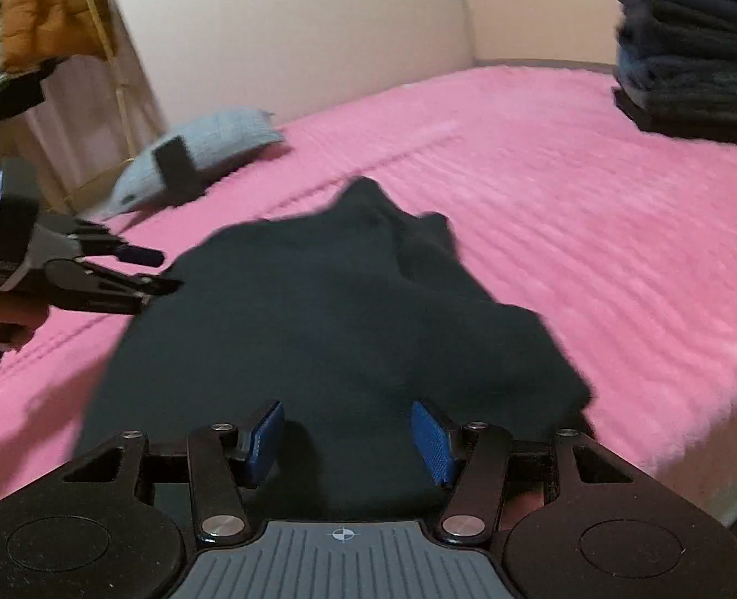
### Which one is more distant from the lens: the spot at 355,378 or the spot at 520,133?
the spot at 520,133

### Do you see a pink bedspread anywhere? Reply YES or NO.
YES

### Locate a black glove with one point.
I don't see the black glove anywhere in the frame.

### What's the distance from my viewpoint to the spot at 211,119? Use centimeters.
83 cm

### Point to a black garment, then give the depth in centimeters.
333,314, 21 cm

